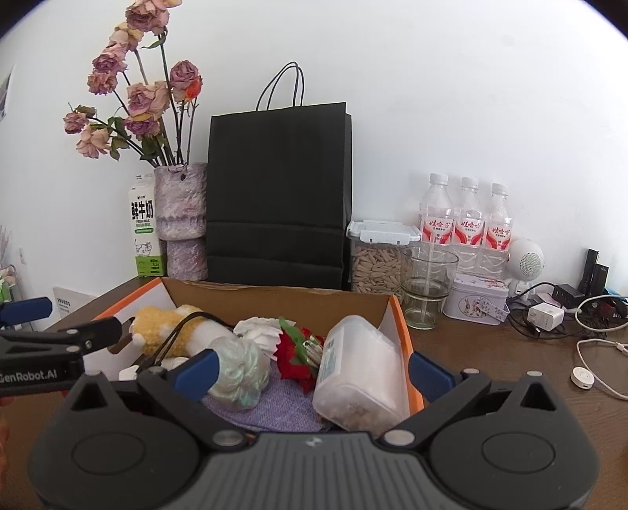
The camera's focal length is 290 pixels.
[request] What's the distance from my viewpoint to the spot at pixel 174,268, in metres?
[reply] 0.561 metres
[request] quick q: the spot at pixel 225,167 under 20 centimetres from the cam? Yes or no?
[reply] no
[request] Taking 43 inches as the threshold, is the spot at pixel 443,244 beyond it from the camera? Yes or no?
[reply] no
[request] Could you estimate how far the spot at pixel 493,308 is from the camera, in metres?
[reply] 0.407 metres
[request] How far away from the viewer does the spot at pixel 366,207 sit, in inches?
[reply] 21.5 inches
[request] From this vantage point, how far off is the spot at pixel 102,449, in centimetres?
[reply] 4.1 centimetres
